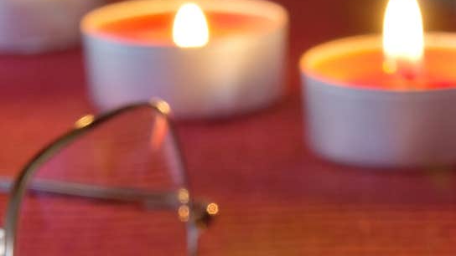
- distance the eyeglass lens near <101, 232> to the red wax tea light candle near <408, 95> (cm): 6.0
- camera range to the orange candle wax near <420, 78> (cm): 42.2
- depth at the white candle holder cup near <189, 69> (cm): 43.5
- camera range to the red wax tea light candle near <408, 95> (cm): 40.6
- straight-line distance the white candle holder cup near <189, 69> to the orange candle wax near <420, 78> (cm): 4.5
- the point at <11, 75> distance to camera (cm): 47.6
